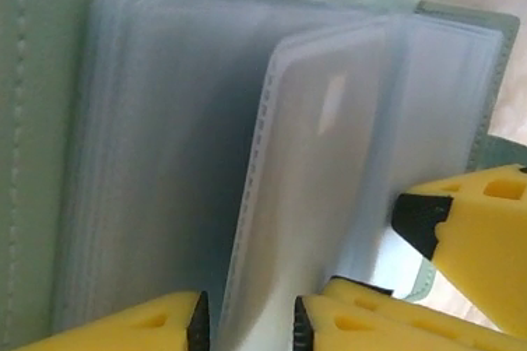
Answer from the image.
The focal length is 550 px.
Input: In the photo, does the grey-green cover near (27, 129) appear to the left of the hand?
Output: yes
Input: In the wrist-mounted camera's picture, how far above or below the tool's aim does the grey-green cover near (27, 129) appear?
Output: up by 37 mm
Input: How far must I translate sideways so my jaws align with the raised sleeve leaf near (319, 155)?
Output: right by 14 mm
Input: Project the fingertip-to-raised sleeve leaf near (319, 155) vector onto the approach axis: how long is it?
Output: 30 mm
